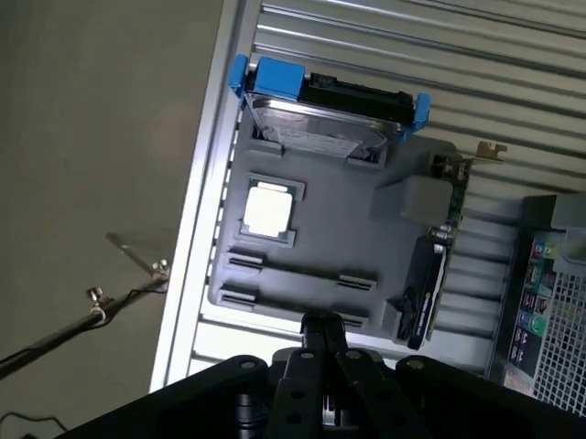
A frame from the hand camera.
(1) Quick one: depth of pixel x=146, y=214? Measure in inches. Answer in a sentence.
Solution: Seen from the camera, pixel x=146, y=214 lies at a depth of 47.4 in.
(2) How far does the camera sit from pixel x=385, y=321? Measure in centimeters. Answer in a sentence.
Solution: Pixel x=385, y=321 lies at roughly 34.8 cm from the camera.
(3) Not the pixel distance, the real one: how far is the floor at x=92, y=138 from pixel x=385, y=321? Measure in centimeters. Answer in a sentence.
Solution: The Euclidean distance from the floor at x=92, y=138 to pixel x=385, y=321 measures 121.2 cm.
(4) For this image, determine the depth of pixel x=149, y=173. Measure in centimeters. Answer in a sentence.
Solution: Relative to the camera, pixel x=149, y=173 sits at a depth of 120.3 cm.
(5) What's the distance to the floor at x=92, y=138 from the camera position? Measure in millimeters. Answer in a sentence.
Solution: In camera coordinates, the floor at x=92, y=138 has a depth of 1207 mm.
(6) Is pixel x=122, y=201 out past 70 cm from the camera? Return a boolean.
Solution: true
